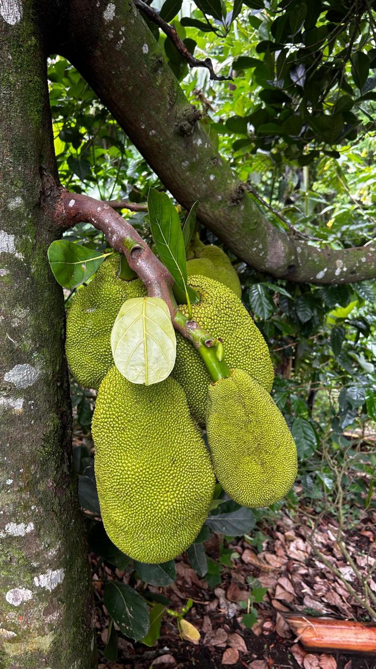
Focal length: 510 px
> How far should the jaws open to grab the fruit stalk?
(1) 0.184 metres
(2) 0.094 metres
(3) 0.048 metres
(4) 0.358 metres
(3) 0.048 metres
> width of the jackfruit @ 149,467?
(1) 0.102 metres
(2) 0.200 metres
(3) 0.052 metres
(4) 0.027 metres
(2) 0.200 metres
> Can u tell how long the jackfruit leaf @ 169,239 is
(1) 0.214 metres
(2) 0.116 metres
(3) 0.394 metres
(1) 0.214 metres
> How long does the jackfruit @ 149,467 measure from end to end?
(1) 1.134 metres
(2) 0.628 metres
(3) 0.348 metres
(3) 0.348 metres
